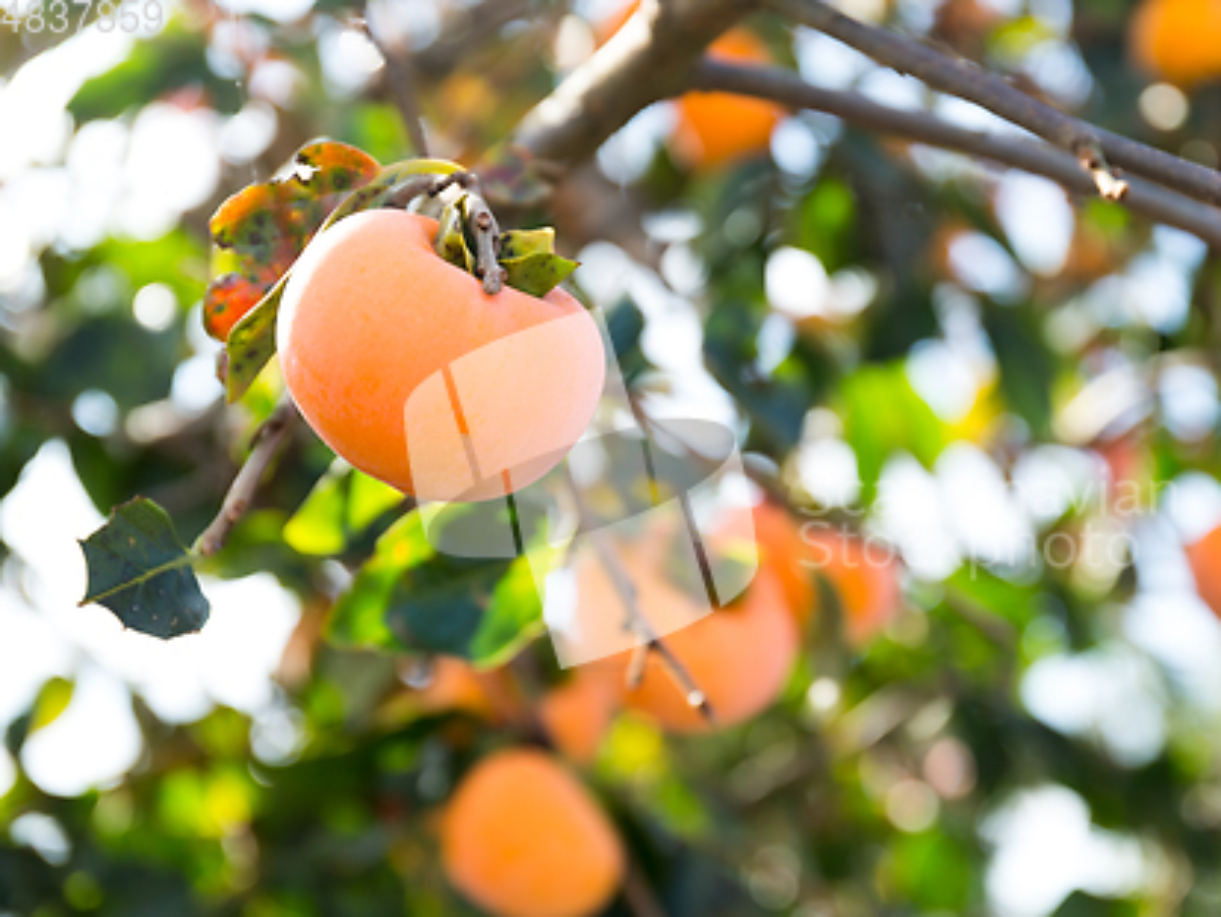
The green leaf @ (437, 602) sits 23.8 inches from the camera.
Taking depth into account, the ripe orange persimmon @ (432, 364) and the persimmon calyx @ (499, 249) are 1.7 inches apart.
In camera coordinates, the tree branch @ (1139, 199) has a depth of 23.7 inches.
